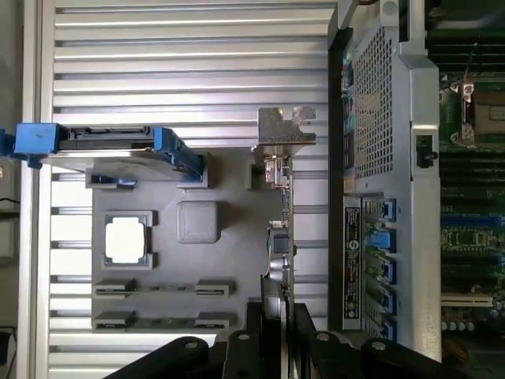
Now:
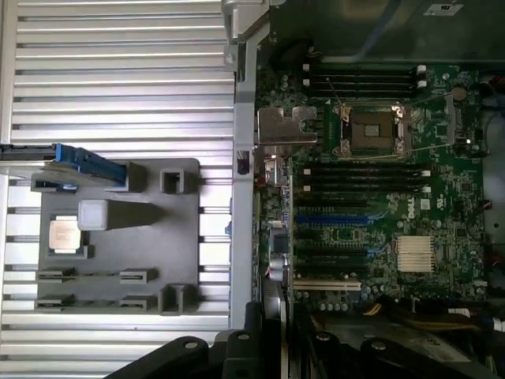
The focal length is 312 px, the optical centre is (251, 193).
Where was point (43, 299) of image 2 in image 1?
[102, 319]
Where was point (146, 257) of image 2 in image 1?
[221, 266]
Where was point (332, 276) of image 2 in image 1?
[452, 289]
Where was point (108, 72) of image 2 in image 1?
[167, 42]
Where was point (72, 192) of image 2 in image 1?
[130, 188]
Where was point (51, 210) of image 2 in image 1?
[105, 210]
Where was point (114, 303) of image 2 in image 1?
[188, 323]
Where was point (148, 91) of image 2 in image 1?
[218, 66]
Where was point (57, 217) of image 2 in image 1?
[115, 219]
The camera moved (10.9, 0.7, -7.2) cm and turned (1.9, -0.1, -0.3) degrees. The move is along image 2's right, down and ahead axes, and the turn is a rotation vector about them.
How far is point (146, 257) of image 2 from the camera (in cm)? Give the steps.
Match in image 1: (221, 266)
Lens distortion: small
Without the rotation = (221, 266) rotated by (-1.9, 0.1, 0.3) degrees = (221, 277)
Disparity in x = 221 − 146 = 75 px
Pixels from centre = 221 − 251 = -30 px
Depth = (focal length × move right − pixels from centre × move ahead) / disparity = (312 × 10.9 − (-30) × (-7.2)) / 75 = (3400.8 − 216) / 75 = 3184.8 / 75 = 42.5 cm
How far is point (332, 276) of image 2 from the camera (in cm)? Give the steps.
Match in image 1: (452, 289)
Lens distortion: small
Without the rotation = (452, 289) rotated by (-1.9, 0.1, 0.3) degrees = (454, 302)
Disparity in x = 454 − 332 = 122 px
Pixels from centre = 454 − 251 = 203 px
Depth = (focal length × move right − pixels from centre × move ahead) / disparity = (312 × 10.9 − 203 × (-7.2)) / 122 = (3400.8 − (-1461.6)) / 122 = 4862.4 / 122 = 39.9 cm
